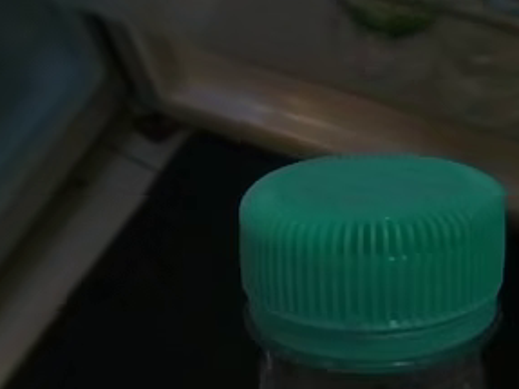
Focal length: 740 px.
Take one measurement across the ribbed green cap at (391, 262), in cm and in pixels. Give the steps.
Physical span ≈ 2.8 cm
Edge pixels: (241, 262), (503, 262)
Span in pixels = 503 - 241 = 262 px
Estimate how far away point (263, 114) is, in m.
0.706
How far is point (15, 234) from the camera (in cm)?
75.7
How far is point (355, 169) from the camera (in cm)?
8.7
